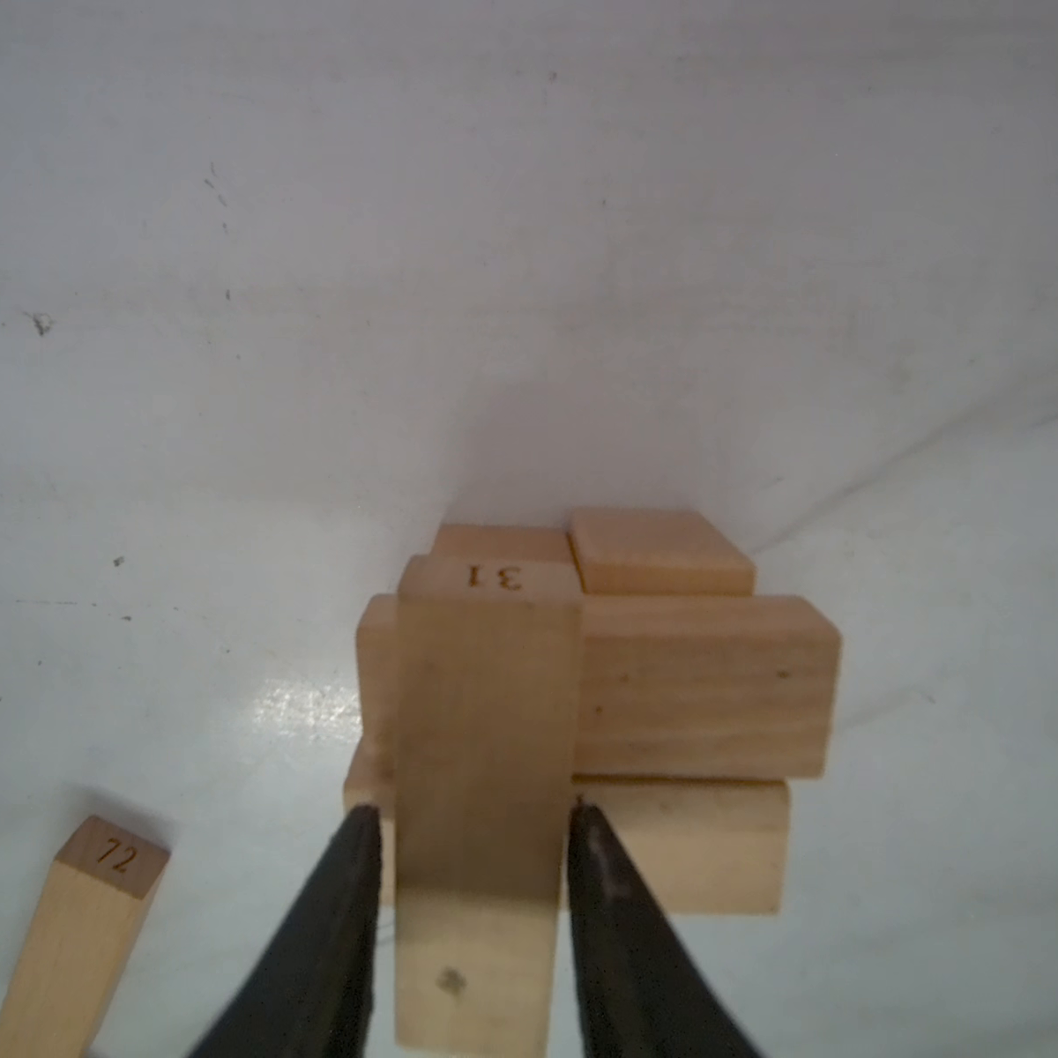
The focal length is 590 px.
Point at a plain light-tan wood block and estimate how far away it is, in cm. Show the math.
Location: (106, 868)
Opposite edges: (28, 931), (122, 968)
Size in the image = √((122 − 28)² + (968 − 931)²) = 101 px
Actual size ≈ 2.6 cm
Depth = focal length × actual size ÷ size in the image = 590 × 2.6 ÷ 101 = 15.2 cm
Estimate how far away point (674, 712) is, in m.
0.094
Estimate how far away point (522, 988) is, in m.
0.090
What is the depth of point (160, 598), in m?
0.144
